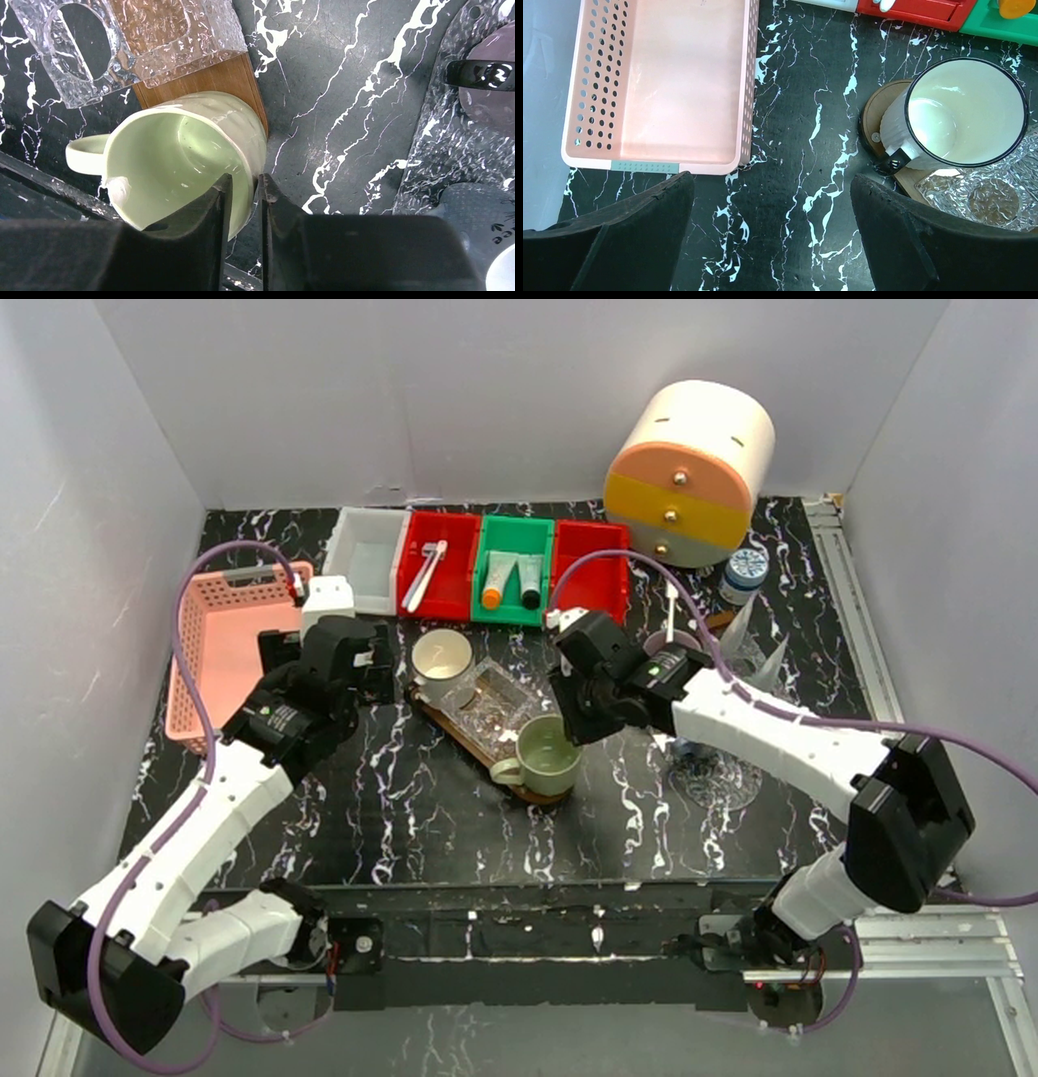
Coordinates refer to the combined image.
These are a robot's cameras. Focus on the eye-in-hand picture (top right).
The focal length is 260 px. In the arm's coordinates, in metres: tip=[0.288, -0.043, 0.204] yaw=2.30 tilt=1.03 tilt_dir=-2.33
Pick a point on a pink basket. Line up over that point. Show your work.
Pink basket: at (669, 79)
Spot straight below the gripper: (793, 184)
Offset right in the image ≈ -0.178 m
Offset up in the image ≈ 0.149 m
Image right, in the arm's axes = (cos(yaw), sin(yaw)) = (cos(2.30), sin(2.30)) = (-0.666, 0.746)
Image up, in the arm's axes = (-sin(yaw), cos(yaw)) = (-0.746, -0.666)
Move = offset right * image right + offset up * image up = -0.178 * (-0.666, 0.746) + 0.149 * (-0.746, -0.666) = (0.007, -0.232) m
Target = tip + move = (0.288, -0.043) + (0.007, -0.232) = (0.295, -0.275) m
Distance to move = sqrt(0.007^2 + (-0.232)^2) = 0.232 m
Lined up before moving (within 0.02 m)? 0.232 >= 0.02, so no
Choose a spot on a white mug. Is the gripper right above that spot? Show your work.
White mug: at (966, 112)
Spot straight below the gripper: (793, 184)
Offset right in the image ≈ 0.172 m
Offset up in the image ≈ 0.068 m
Image right, in the arm's axes = (cos(yaw), sin(yaw)) = (cos(2.30), sin(2.30)) = (-0.666, 0.746)
Image up, in the arm's axes = (-sin(yaw), cos(yaw)) = (-0.746, -0.666)
Move = offset right * image right + offset up * image up = 0.172 * (-0.666, 0.746) + 0.068 * (-0.746, -0.666) = (-0.165, 0.083) m
Target = tip + move = (0.288, -0.043) + (-0.165, 0.083) = (0.123, 0.040) m
Distance to move = sqrt((-0.165)^2 + 0.083^2) = 0.185 m
Lined up (within 0.02 m)? 0.185 >= 0.02, so no
